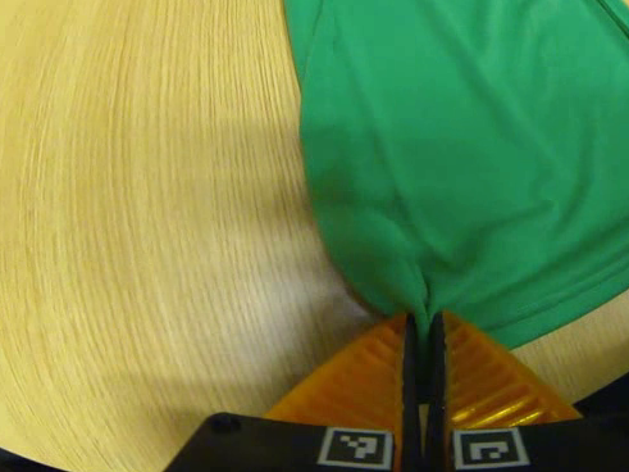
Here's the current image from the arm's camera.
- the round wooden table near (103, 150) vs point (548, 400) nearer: point (548, 400)
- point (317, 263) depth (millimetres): 176
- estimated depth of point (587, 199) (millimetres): 176
